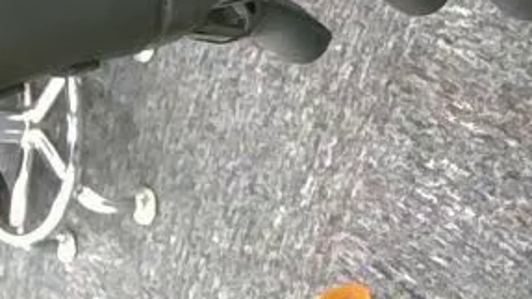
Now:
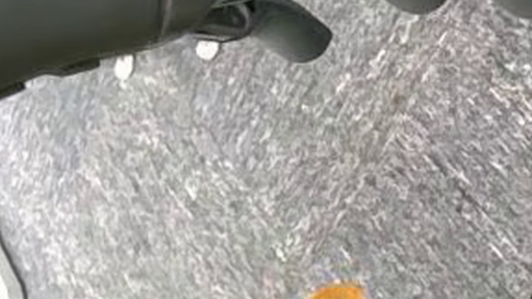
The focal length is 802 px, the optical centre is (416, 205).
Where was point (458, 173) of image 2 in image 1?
[403, 275]
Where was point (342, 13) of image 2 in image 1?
[267, 152]
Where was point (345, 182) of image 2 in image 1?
out of view
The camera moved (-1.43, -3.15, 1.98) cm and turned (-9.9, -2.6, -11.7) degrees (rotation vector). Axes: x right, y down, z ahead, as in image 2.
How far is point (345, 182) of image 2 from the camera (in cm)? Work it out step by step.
In image 1: out of view, so can't triangulate
Depth ≈ 73.4 cm
